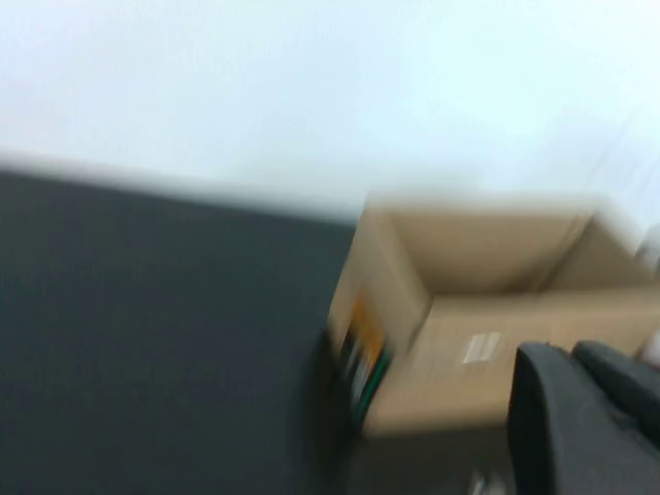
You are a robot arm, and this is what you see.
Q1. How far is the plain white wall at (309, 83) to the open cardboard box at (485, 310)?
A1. ~29.1 cm

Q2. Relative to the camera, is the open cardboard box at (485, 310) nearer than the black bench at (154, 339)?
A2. yes

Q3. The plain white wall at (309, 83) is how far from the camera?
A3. ~55.5 cm

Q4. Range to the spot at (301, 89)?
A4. ~55.8 cm

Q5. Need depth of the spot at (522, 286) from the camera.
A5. ~54.8 cm

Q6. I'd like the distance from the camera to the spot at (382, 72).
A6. ~55.5 cm

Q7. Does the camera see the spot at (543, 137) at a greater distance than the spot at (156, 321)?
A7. yes

